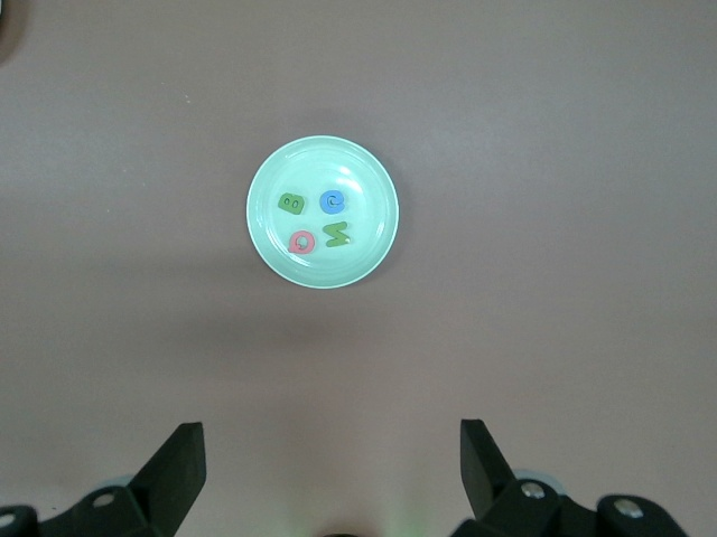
Tell me the distance from the camera to the spot at column 224, row 386. I need it in cm.
Approximately 63.4 centimeters
Range to the spot at column 24, row 66 (cm)?
Approximately 56.7 centimeters
Compute the norm of the vector from the spot at column 346, row 139 to the spot at column 242, row 229. I need it in cm.
Approximately 18.7 centimeters
At what distance from the camera does the spot at column 346, row 139 appear (cm)?
Approximately 57.2 centimeters
How far into the scene is the spot at column 242, row 229, counting from the camera (cm)?
Approximately 59.5 centimeters
Camera distance of the spot at column 578, row 262 (cm)?
Approximately 59.1 centimeters
Is the spot at column 398, row 243 at less than 35 centimeters from the camera?
No
